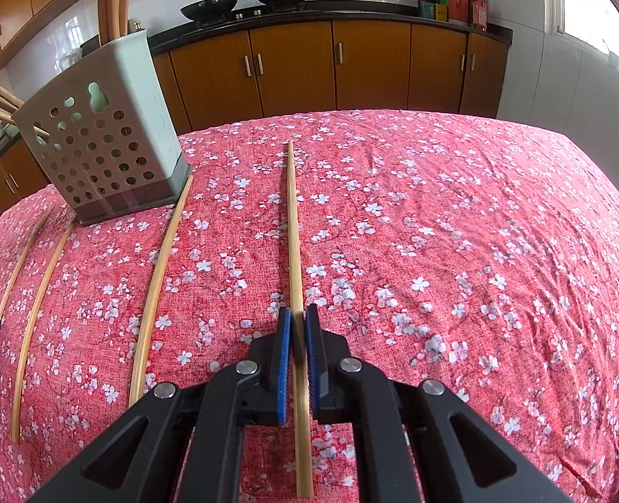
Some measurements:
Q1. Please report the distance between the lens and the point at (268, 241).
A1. roughly 0.168 metres

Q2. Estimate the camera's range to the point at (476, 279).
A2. roughly 0.138 metres

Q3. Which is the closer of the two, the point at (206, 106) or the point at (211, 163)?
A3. the point at (211, 163)

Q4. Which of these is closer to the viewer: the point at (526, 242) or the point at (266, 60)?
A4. the point at (526, 242)

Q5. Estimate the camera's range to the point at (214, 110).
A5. roughly 1.137 metres

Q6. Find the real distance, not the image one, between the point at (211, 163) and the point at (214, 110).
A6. roughly 1.156 metres

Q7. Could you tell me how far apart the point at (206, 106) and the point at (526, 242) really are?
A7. roughly 1.370 metres

